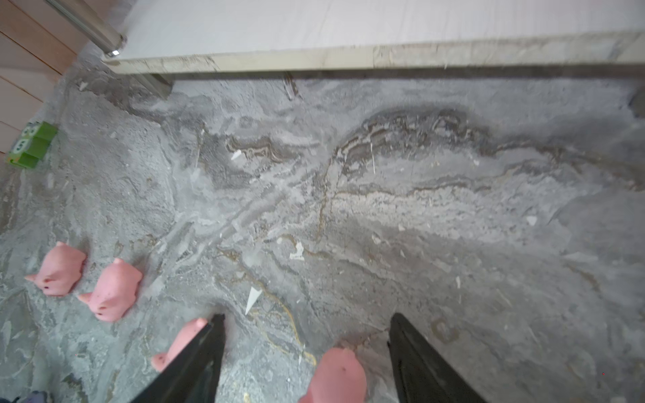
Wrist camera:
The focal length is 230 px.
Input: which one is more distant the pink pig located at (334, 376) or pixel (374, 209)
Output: Pixel (374, 209)
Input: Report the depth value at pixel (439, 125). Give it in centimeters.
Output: Around 18.6 cm
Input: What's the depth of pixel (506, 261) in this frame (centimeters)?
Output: Around 14.2 cm
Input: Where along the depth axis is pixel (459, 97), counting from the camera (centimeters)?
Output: Around 19.0 cm
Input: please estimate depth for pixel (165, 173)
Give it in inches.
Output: Around 10.4 in
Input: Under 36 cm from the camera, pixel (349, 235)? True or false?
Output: True
